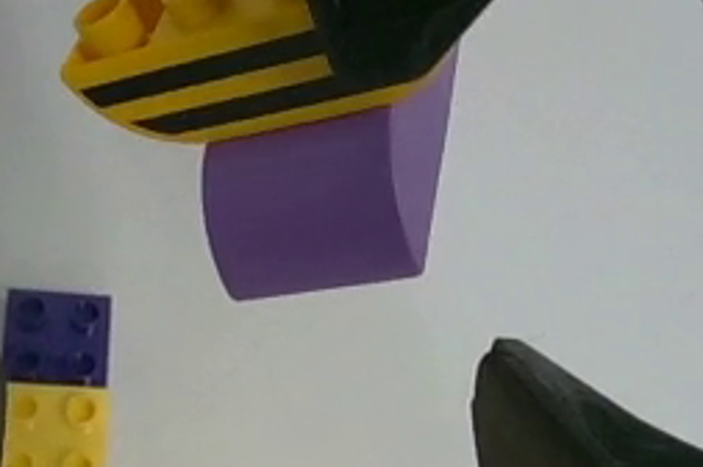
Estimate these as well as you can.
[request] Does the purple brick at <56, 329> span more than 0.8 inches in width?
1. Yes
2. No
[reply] 1
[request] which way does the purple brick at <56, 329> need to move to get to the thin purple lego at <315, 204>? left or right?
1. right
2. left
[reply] 1
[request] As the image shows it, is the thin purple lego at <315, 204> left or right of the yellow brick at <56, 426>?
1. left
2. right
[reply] 2
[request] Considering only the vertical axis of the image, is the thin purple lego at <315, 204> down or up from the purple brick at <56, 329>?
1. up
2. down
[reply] 1
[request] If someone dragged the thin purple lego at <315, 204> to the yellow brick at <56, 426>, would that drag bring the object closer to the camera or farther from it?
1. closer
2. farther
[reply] 2
